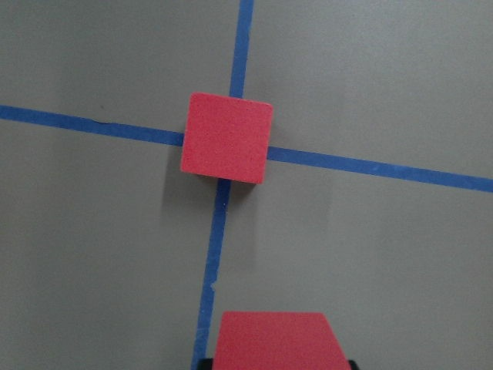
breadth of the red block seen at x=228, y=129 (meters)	0.05
